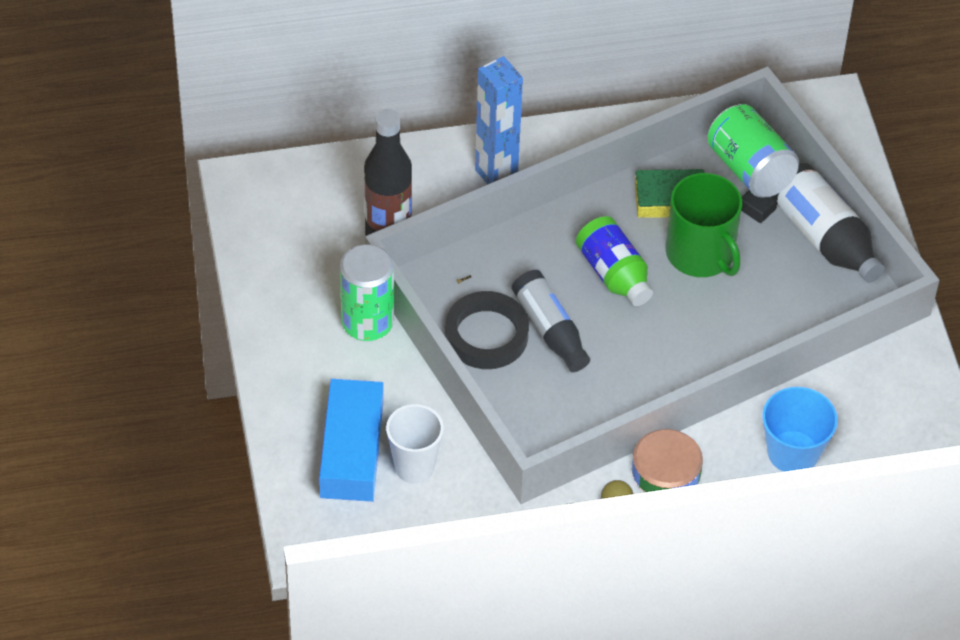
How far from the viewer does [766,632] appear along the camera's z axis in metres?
3.252

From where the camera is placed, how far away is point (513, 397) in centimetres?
371.7

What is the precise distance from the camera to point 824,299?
381.7cm

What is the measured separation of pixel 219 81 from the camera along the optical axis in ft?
12.936

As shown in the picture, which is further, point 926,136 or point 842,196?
point 926,136

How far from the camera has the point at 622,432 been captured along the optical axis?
362.3cm

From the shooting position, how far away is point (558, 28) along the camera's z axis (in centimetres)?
398.6

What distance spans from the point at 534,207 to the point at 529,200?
21 mm

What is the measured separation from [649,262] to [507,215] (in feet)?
0.637

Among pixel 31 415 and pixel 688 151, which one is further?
pixel 31 415

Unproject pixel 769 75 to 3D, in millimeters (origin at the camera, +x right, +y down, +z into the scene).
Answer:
(381, -322, 3943)

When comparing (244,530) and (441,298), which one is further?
(244,530)

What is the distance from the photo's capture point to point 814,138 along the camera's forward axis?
388.1 centimetres

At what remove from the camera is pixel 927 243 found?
4726mm

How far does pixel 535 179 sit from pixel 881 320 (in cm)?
47.7

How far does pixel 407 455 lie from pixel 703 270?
498 millimetres

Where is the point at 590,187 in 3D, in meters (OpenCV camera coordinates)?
(0.144, -0.173, 3.917)
